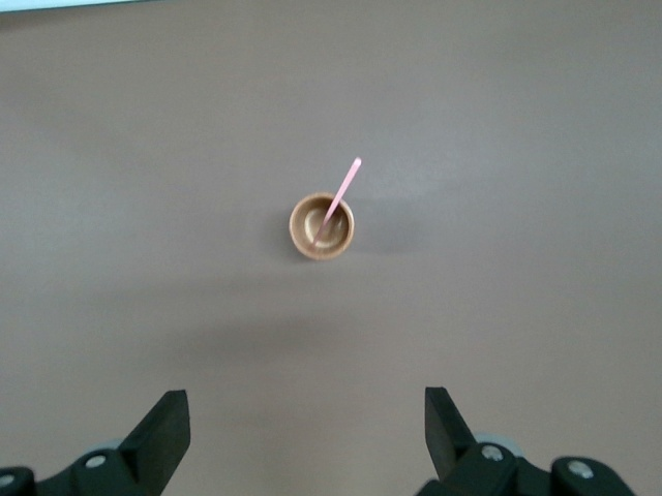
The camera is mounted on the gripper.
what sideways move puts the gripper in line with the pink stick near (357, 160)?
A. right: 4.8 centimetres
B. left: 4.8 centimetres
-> A
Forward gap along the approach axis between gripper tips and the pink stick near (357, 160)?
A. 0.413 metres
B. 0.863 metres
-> A
